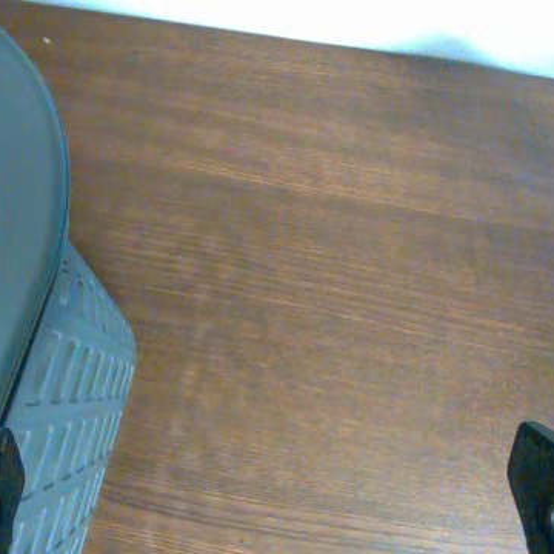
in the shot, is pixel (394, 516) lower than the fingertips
yes
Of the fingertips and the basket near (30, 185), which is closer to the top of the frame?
the basket near (30, 185)
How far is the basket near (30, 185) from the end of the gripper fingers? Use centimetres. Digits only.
9.2
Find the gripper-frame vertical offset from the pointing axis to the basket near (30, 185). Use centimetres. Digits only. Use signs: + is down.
-3.7
